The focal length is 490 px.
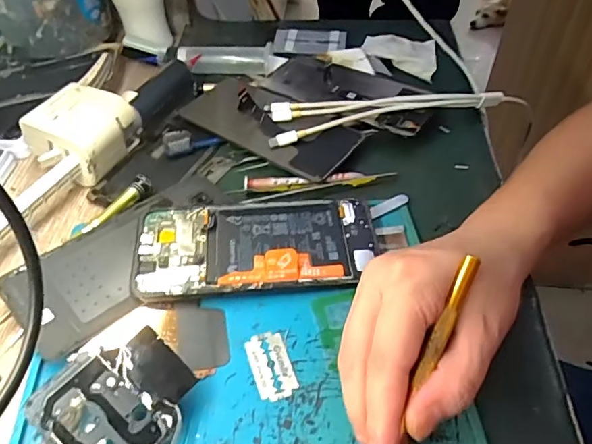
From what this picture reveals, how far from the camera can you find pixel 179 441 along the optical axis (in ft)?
0.855

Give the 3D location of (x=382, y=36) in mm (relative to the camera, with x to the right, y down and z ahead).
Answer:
(93, -200, 533)

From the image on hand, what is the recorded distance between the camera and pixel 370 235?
34.3 cm

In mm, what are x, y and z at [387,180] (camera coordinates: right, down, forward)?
(72, -32, 386)

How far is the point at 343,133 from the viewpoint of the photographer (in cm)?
41.7

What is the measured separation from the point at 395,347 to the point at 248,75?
354 mm

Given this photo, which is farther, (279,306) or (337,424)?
(279,306)

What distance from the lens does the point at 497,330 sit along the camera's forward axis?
9.44 inches

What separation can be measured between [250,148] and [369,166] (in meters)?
0.099

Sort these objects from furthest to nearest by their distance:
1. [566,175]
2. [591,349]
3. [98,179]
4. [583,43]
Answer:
[591,349] > [583,43] > [98,179] > [566,175]

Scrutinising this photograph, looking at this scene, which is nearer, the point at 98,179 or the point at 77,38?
the point at 98,179

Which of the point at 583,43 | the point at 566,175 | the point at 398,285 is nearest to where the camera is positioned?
the point at 398,285

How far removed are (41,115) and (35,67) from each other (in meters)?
0.171

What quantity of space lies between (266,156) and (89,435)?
0.235 m

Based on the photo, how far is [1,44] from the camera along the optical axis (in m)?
0.515

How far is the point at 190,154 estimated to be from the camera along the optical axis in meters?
0.418

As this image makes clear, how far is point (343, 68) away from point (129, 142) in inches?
8.43

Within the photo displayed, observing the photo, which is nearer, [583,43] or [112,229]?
[112,229]

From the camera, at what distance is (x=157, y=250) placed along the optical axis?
32.8 cm

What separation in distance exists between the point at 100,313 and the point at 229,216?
0.344 feet

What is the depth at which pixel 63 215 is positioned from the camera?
381mm

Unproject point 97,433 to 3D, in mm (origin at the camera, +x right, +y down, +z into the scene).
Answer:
(-100, 107, 249)

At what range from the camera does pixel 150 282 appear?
314mm
